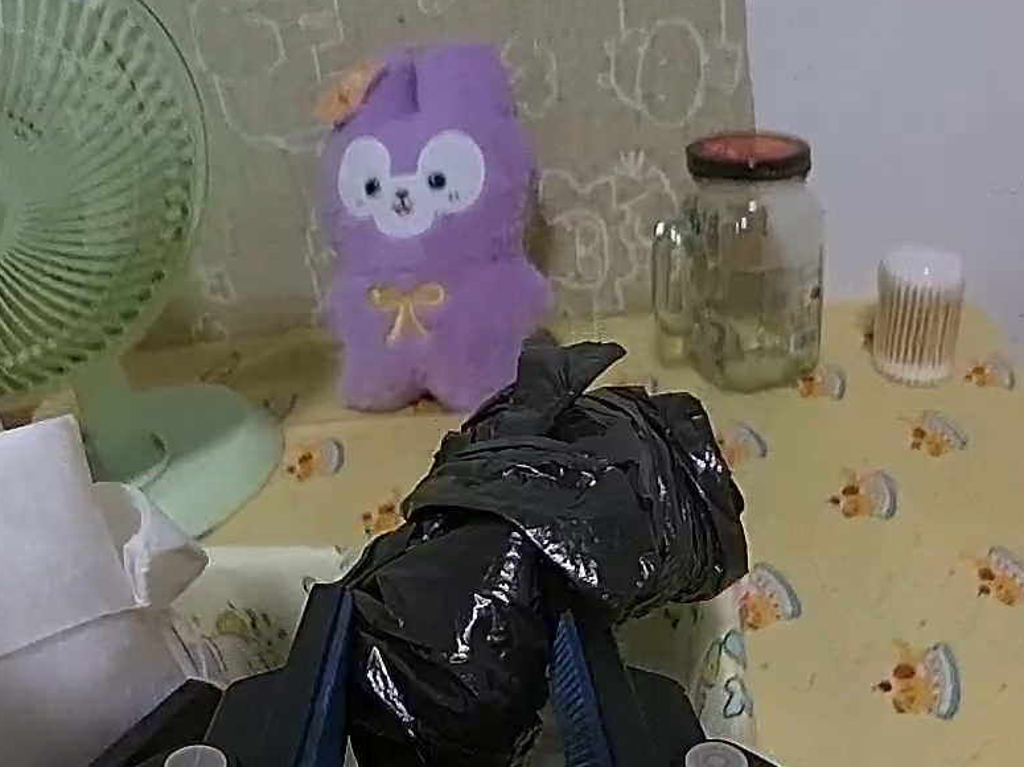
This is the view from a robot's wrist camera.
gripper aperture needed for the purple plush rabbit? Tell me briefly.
The purple plush rabbit: about 11.6 cm.
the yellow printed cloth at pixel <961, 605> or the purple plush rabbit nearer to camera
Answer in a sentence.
It looks like the yellow printed cloth is nearer.
